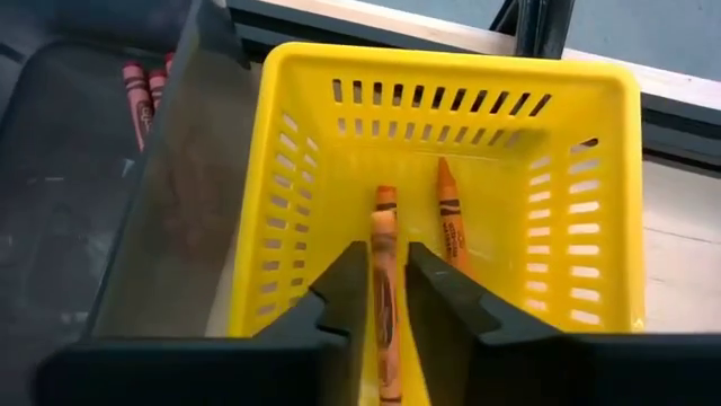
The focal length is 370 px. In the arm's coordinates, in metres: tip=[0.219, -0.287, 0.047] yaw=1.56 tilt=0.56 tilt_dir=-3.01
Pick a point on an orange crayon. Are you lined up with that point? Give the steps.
Orange crayon: pixel (384, 244)
Spot straight below the gripper: (393, 263)
Offset right in the image ≈ -0.003 m
Offset up in the image ≈ 0.007 m
Image right, in the arm's axes = (cos(yaw), sin(yaw)) = (cos(1.56), sin(1.56)) = (0.011, 1.000)
Image up, in the arm's axes = (-sin(yaw), cos(yaw)) = (-1.000, 0.011)
Move = offset right × image right + offset up × image up = -0.003 × (0.011, 1.000) + 0.007 × (-1.000, 0.011) = (-0.007, -0.003) m
Target = tip + move = (0.219, -0.287) + (-0.007, -0.003) = (0.212, -0.290) m
Length of the move = √((-0.007)² + (-0.003)²) = 0.008 m
Lined up (within 0.02 m)? 0.008 < 0.02, so yes
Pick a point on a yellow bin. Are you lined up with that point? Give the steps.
Yellow bin: pixel (563, 226)
Spot straight below the gripper: (393, 263)
Offset right in the image ≈ 0.062 m
Offset up in the image ≈ 0.014 m
Image right, in the arm's axes = (cos(yaw), sin(yaw)) = (cos(1.56), sin(1.56)) = (0.011, 1.000)
Image up, in the arm's axes = (-sin(yaw), cos(yaw)) = (-1.000, 0.011)
Move = offset right × image right + offset up × image up = 0.062 × (0.011, 1.000) + 0.014 × (-1.000, 0.011) = (-0.013, 0.062) m
Target = tip + move = (0.219, -0.287) + (-0.013, 0.062) = (0.206, -0.225) m
Length of the move = √((-0.013)² + 0.062²) = 0.063 m
Lined up (within 0.02 m)? 0.063 ≥ 0.02, so no
